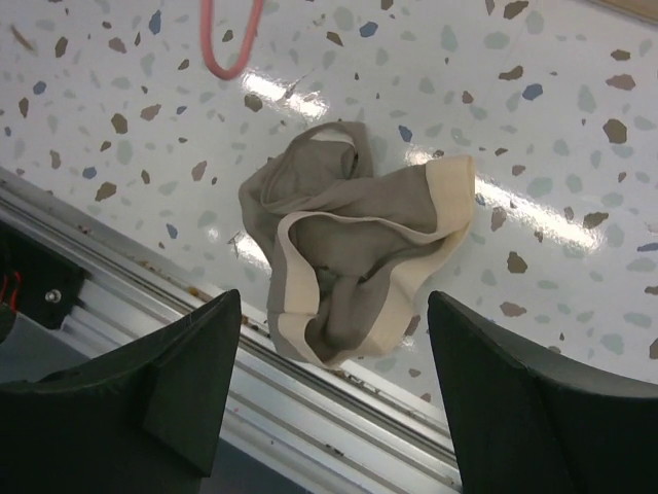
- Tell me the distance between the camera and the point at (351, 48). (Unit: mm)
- About 346 mm.
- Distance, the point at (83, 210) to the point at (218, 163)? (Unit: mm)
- About 151 mm.
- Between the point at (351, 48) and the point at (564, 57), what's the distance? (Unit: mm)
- About 173 mm.
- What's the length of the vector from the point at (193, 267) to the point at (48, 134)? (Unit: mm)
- About 203 mm.
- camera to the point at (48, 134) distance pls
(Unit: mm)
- About 400 mm.
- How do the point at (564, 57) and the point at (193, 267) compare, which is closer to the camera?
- The point at (564, 57).
